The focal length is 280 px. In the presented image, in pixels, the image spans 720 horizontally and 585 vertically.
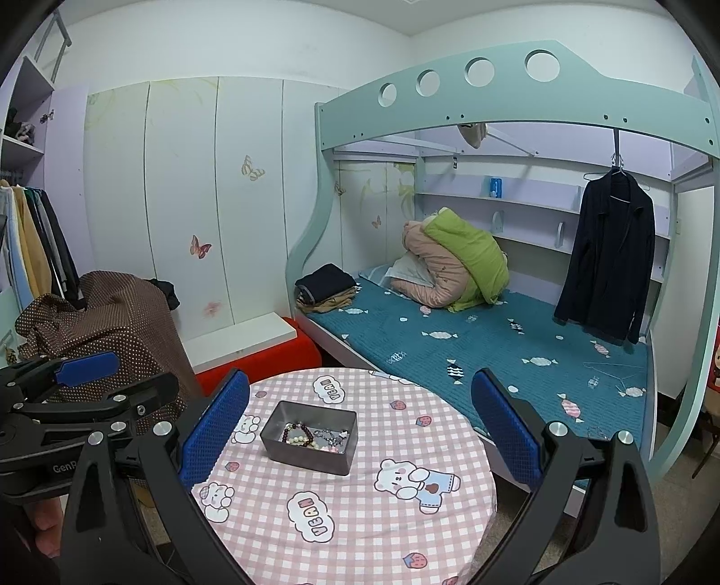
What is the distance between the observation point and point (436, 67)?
76.2 centimetres

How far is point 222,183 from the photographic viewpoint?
1266 mm

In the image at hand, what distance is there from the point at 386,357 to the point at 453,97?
1061mm

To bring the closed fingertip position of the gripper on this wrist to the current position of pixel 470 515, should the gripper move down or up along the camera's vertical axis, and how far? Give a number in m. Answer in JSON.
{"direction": "down", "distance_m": 0.287}

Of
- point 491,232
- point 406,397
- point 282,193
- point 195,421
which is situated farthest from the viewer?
point 491,232

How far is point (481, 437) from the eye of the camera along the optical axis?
0.72m

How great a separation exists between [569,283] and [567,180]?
0.64 meters

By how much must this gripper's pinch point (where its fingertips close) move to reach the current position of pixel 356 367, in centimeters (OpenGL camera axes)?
(-1.4, -30.9, -112.1)

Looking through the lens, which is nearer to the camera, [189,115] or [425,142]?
[189,115]

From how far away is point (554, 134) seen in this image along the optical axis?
1.16 m

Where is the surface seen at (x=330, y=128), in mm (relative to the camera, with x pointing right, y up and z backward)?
(-162, 933, -1382)

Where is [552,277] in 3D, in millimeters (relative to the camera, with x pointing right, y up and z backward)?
(1231, 95, -1463)

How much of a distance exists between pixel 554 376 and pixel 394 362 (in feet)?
2.26

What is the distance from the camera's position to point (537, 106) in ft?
1.81

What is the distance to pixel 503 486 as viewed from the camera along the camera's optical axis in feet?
2.92

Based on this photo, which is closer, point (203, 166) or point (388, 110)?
point (388, 110)

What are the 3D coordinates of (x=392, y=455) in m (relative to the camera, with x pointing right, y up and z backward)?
(0.056, -0.277, -0.412)

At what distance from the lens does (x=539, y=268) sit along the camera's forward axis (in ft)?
5.00

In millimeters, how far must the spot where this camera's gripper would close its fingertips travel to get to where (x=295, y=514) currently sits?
351

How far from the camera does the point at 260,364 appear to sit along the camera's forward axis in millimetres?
1301

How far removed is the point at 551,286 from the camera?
1.48 metres

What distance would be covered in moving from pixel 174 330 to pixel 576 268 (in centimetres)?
193.1

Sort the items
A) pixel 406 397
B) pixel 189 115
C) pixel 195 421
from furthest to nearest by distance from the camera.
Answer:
pixel 189 115 → pixel 406 397 → pixel 195 421

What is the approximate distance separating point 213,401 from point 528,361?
1243 mm

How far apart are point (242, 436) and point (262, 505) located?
16.1cm

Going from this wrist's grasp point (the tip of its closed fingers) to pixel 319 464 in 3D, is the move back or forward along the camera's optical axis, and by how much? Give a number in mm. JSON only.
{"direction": "forward", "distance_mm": 242}

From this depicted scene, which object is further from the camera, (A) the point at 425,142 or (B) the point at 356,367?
(A) the point at 425,142
